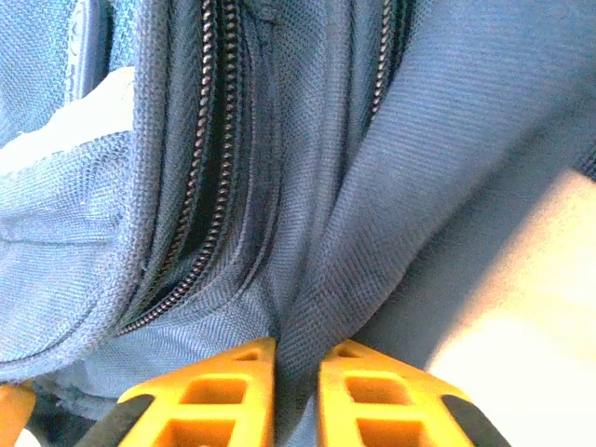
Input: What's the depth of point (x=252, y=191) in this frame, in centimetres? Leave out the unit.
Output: 8.9
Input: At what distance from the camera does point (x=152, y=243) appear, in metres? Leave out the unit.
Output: 0.080
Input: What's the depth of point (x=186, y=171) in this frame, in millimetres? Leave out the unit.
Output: 78
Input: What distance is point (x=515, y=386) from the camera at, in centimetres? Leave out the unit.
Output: 9.7
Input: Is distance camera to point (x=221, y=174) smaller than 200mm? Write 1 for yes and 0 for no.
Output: 1
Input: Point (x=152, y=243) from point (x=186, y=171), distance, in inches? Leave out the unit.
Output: 0.7
